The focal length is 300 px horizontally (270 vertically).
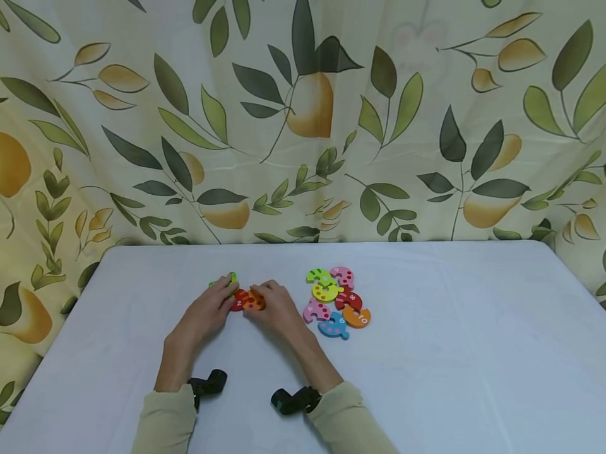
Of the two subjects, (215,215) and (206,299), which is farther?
(215,215)

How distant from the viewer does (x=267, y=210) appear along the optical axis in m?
0.63

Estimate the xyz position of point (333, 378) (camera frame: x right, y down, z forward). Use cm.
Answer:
(4.2, 23.7, 43.4)

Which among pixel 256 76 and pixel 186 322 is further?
pixel 186 322

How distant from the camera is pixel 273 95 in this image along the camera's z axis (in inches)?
17.66

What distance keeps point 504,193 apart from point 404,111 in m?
0.29

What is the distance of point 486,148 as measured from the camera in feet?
1.81

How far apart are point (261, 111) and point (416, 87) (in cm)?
23.1

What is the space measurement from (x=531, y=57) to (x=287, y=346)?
1.868 ft

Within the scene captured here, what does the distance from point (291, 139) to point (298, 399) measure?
0.45 meters

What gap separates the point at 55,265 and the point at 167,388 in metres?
0.32

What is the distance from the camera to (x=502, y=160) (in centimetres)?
57.4

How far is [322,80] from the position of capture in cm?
46.4

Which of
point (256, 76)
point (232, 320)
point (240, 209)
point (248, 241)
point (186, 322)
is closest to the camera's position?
point (256, 76)

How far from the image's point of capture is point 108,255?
2.173 ft

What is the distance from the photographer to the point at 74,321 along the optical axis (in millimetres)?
544

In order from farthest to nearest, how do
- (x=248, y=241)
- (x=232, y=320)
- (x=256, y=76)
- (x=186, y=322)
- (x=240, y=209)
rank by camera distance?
(x=248, y=241) > (x=240, y=209) > (x=232, y=320) > (x=186, y=322) > (x=256, y=76)

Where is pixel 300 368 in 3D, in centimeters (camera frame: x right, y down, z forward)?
(-0.4, 23.3, 45.1)

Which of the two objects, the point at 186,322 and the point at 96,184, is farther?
the point at 96,184

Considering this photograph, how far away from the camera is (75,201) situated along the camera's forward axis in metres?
0.56

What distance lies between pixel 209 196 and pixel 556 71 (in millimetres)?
582

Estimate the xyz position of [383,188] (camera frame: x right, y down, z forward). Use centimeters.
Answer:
(15.3, -8.3, 60.6)

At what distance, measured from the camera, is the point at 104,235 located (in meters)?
0.65
